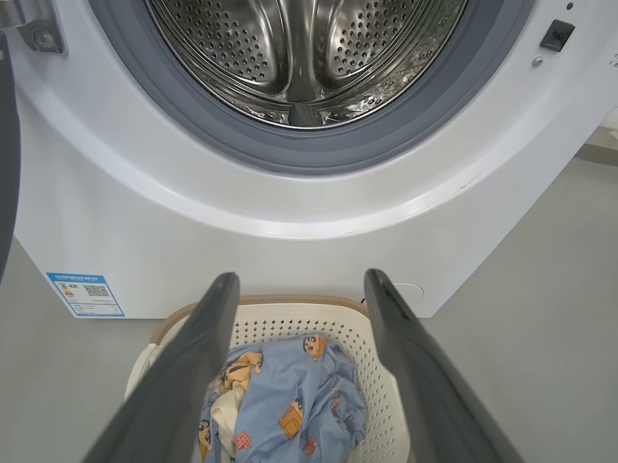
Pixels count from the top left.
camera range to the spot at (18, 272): 19.2 inches
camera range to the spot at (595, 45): 9.4 inches
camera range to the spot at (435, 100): 11.2 inches
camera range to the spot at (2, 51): 6.7 inches
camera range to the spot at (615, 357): 23.4 inches
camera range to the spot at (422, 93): 11.5 inches
